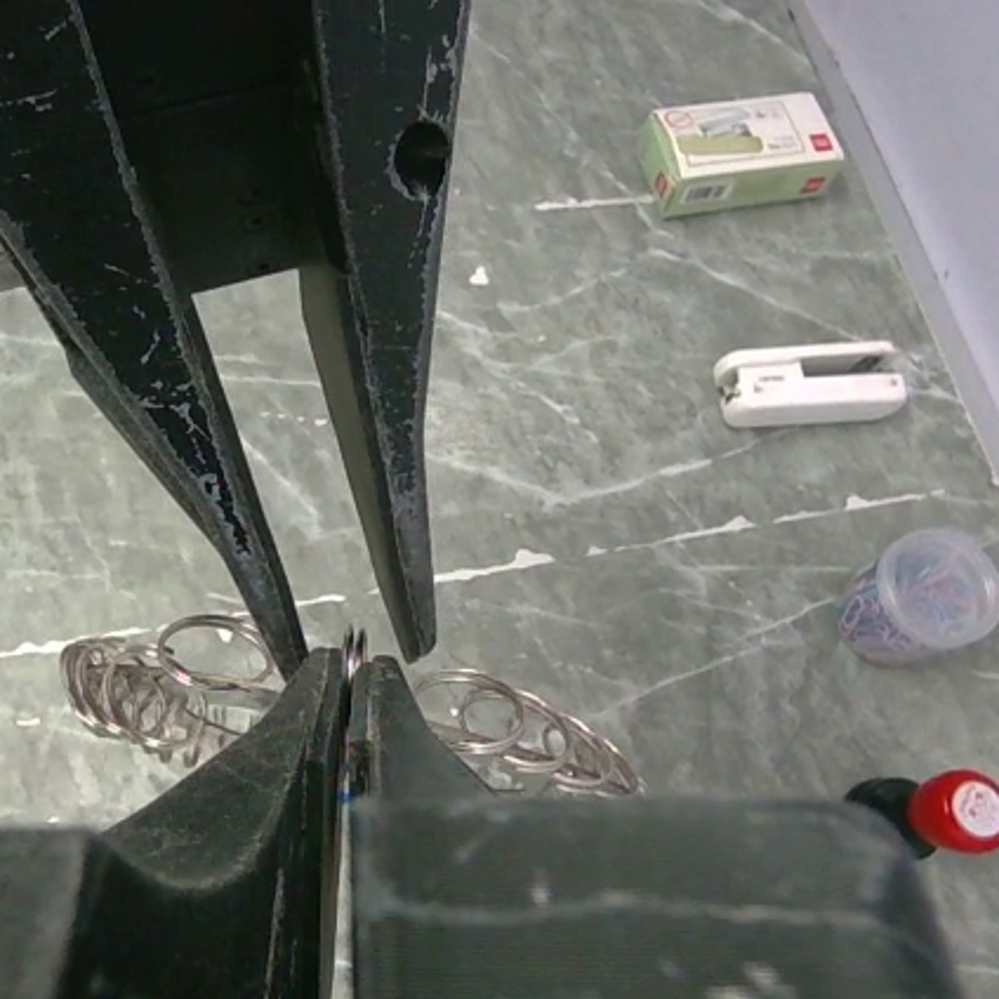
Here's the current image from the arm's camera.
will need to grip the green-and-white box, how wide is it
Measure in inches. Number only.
2.4
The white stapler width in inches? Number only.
1.7
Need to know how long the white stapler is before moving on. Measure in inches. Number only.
4.0
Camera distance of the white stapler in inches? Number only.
20.2
